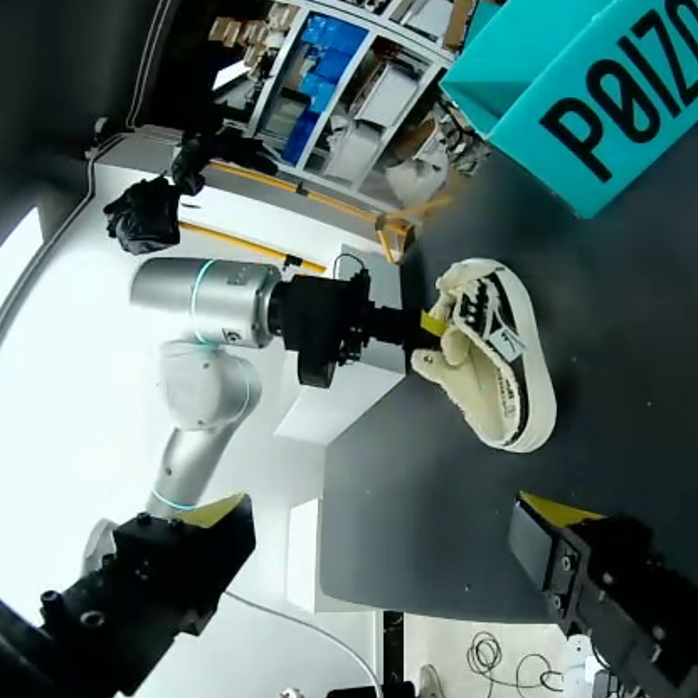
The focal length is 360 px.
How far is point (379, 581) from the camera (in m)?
0.510
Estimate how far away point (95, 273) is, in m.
1.500
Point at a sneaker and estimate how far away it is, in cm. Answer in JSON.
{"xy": [490, 330], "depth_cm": 33.7}
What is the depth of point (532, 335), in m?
0.359
